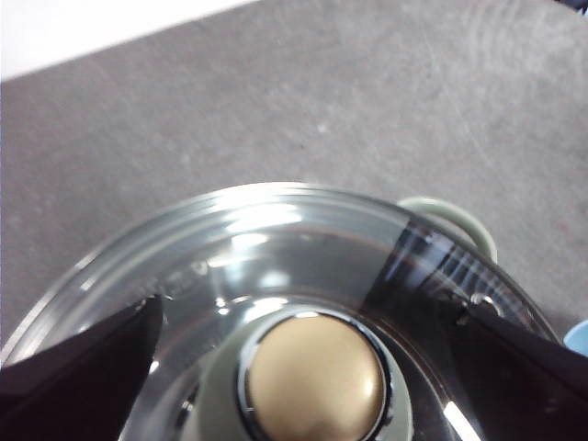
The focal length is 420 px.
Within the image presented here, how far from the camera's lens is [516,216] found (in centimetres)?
41.1

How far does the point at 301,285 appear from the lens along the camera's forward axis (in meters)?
0.23

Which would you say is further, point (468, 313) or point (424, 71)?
point (424, 71)

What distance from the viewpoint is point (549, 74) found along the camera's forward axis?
0.56 m

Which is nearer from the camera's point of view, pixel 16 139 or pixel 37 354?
pixel 37 354

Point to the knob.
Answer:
(314,378)

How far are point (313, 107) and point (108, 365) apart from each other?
42.7 cm

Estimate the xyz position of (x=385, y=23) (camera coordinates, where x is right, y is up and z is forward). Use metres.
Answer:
(0.124, 0.291, 0.615)

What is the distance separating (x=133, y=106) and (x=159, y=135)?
0.06 m

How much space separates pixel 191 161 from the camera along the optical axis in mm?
422

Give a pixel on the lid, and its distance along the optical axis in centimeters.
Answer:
(277, 231), 22.3 centimeters

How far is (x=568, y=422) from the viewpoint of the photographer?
0.261 feet

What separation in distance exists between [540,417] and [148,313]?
10.0 cm

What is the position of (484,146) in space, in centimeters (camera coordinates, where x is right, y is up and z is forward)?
(20.5, 8.3, 46.8)

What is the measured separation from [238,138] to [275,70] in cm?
13.4

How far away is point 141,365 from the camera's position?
0.12 m

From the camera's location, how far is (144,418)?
0.18 metres

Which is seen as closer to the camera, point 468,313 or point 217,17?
point 468,313

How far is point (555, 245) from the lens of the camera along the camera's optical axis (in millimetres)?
393
